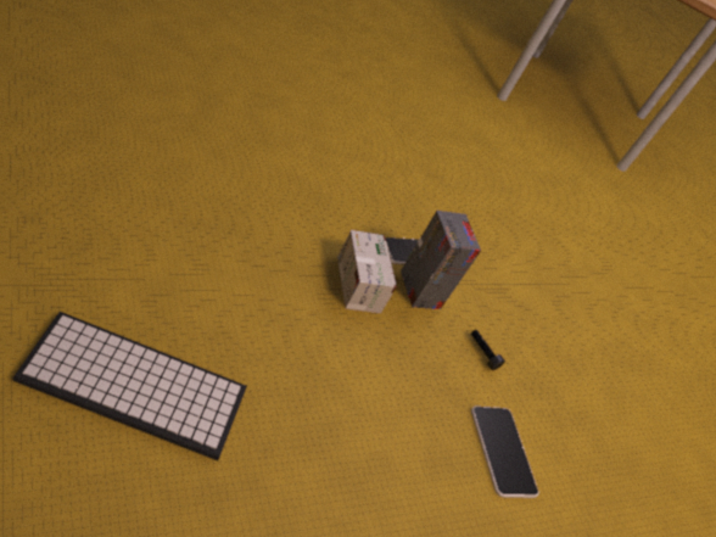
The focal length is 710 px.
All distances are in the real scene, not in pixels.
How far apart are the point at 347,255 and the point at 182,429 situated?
0.464 metres

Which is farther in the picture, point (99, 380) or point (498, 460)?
point (498, 460)

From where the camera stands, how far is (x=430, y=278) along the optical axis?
1.279 meters

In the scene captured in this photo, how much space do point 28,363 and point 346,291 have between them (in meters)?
0.544

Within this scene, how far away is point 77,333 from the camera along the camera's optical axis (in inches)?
40.36

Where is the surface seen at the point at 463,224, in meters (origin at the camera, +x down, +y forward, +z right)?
(-0.078, 1.280, 0.187)

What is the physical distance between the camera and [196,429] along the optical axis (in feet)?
3.254

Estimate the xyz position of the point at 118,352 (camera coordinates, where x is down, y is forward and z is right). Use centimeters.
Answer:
(12.3, 102.5, -34.9)

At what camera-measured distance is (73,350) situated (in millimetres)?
1001

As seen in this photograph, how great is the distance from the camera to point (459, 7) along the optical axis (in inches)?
93.33

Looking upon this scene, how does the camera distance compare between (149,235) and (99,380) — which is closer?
(99,380)

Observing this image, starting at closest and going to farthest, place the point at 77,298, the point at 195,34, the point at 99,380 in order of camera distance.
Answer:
the point at 99,380
the point at 77,298
the point at 195,34

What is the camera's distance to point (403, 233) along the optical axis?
147.5 centimetres

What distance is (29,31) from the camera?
1.487 meters

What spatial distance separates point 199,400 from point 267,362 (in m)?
0.145

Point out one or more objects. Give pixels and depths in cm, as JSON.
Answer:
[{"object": "box", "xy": [440, 259], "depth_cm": 125.3}, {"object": "keyboard", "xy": [133, 385], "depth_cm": 99.8}, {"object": "phone", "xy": [504, 453], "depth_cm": 117.0}, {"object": "bolt", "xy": [487, 351], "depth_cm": 130.0}]

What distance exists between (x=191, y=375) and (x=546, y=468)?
599 millimetres

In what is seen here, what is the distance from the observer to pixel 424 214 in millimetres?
1542
